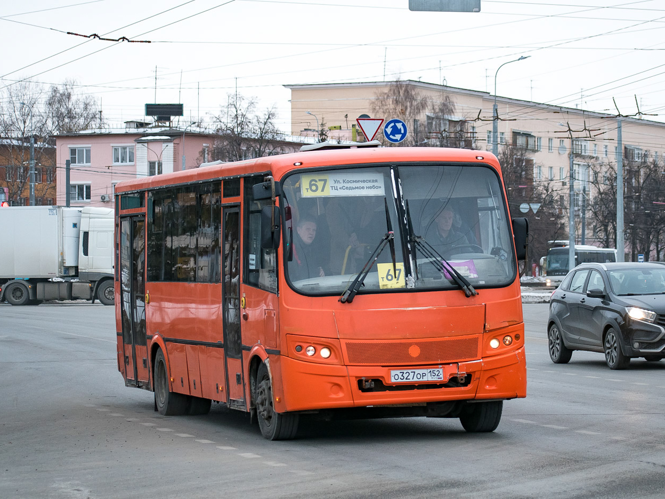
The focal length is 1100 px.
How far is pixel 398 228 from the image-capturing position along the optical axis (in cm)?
955

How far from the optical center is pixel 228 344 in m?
10.7

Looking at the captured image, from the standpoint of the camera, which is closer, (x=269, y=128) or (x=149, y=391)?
(x=149, y=391)

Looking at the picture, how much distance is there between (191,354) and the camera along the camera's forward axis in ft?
38.7

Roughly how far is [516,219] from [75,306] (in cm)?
3507

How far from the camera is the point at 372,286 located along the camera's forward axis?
929 centimetres

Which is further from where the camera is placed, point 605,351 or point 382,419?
point 605,351

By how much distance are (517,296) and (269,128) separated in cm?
5779

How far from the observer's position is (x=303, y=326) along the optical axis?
915 centimetres

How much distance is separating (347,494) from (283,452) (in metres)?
2.16

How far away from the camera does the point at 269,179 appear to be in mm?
9623

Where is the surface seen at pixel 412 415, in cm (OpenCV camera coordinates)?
(69, 144, 954)

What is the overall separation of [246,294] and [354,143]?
201 centimetres

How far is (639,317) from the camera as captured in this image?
16.6 meters

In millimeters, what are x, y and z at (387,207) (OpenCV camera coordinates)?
(480, -364, 9595)

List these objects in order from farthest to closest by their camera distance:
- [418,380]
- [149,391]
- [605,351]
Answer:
[605,351] → [149,391] → [418,380]

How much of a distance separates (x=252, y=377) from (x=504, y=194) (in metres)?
2.85

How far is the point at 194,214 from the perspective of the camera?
11.7m

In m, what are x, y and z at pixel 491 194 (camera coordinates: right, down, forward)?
(1.44, -0.49, 9.97)

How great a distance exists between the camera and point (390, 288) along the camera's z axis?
9306 millimetres

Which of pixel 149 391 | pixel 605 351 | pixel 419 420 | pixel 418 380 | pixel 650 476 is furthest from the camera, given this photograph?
pixel 605 351

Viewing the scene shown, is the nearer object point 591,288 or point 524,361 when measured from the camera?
point 524,361

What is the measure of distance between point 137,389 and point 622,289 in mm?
7710
